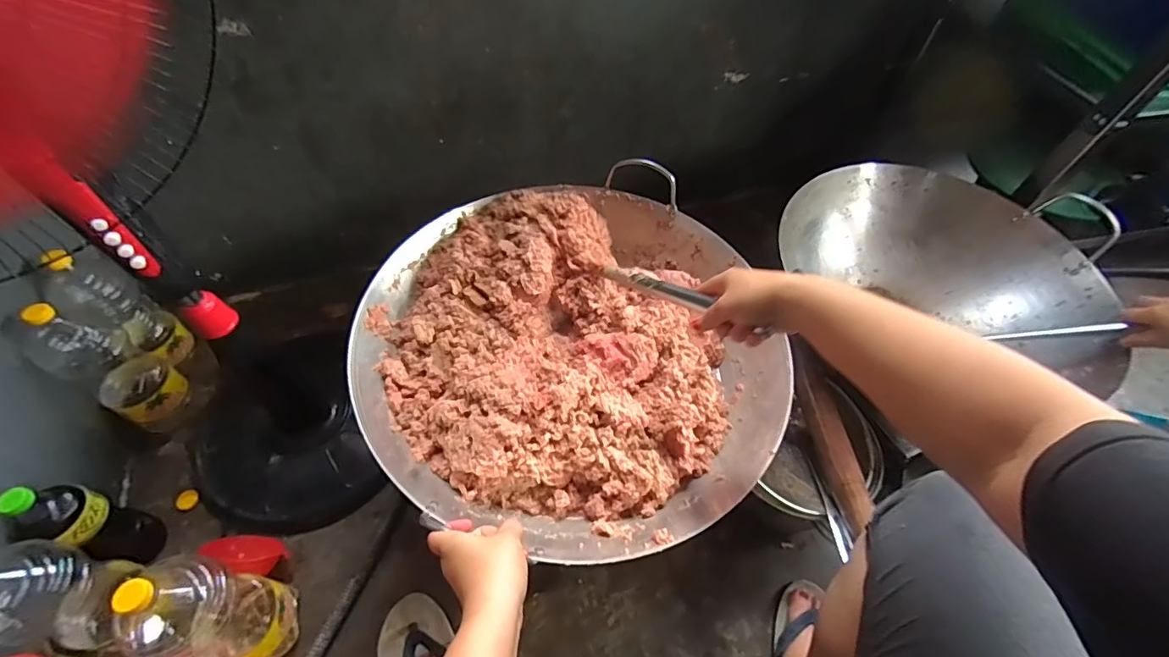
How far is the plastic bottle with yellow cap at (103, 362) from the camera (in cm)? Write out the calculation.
Opposite edges: (19, 312), (183, 411)
Real size ≈ 30.6 cm
Size in pixels = √((183 − 19)² + (411 − 312)²) = 192 px
Focal length ≈ 490 px
Depth = focal length × real size / size in pixels = 490 × 30.6 / 192 = 78.1 cm
